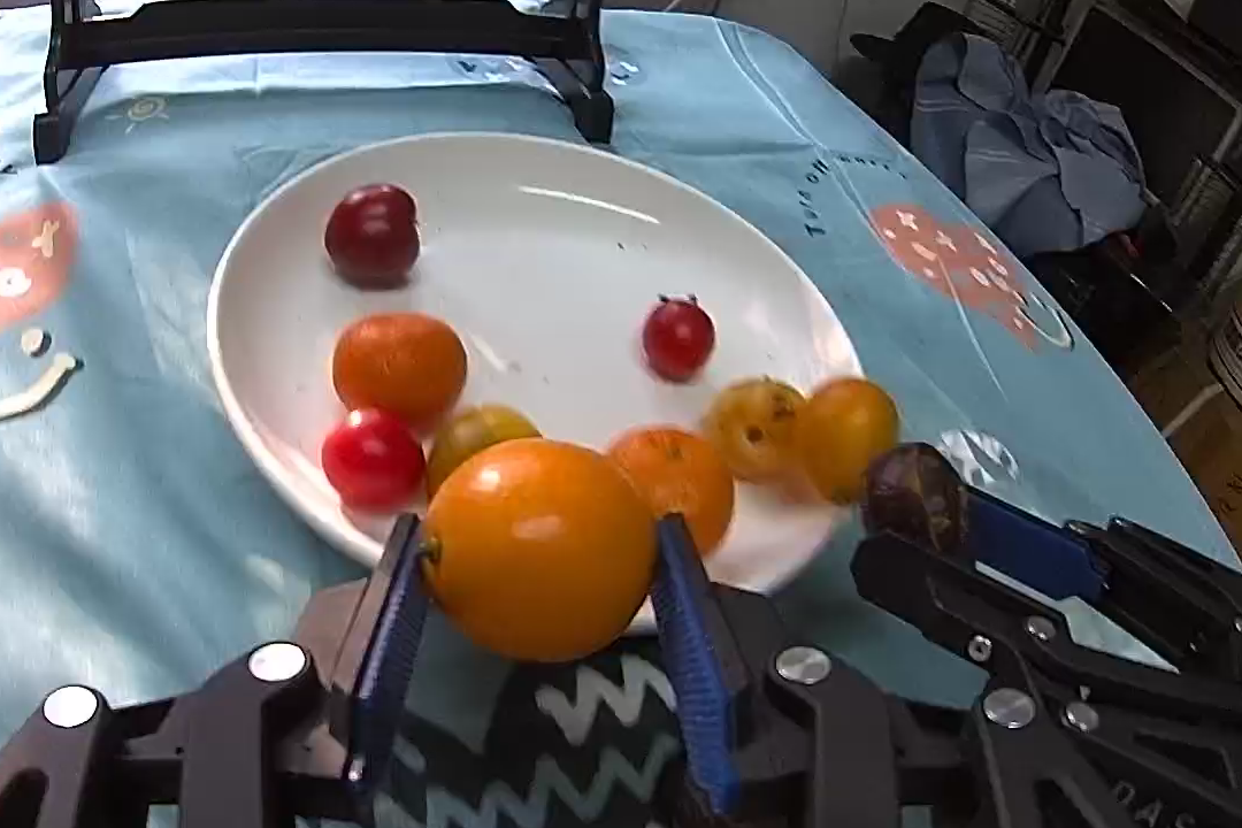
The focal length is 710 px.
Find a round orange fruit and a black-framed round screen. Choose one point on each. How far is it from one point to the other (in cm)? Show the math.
Round orange fruit: at (538, 553), depth ≈ 9.9 cm
Black-framed round screen: at (331, 13), depth ≈ 39.7 cm
Gap in the image plane ≈ 27.4 cm
Depth gap = 39.7 - 9.9 = 29.8 cm
Distance = sqrt(gap in the image plane^2 + depth gap^2) = sqrt(27.4^2 + 29.8^2) = 40.5 cm
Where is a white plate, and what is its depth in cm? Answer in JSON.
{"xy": [573, 197], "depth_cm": 35.1}
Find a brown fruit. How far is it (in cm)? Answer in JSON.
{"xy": [918, 501], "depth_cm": 14.3}
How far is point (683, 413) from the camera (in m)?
0.276
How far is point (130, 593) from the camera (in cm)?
17.8
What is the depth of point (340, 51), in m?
0.415
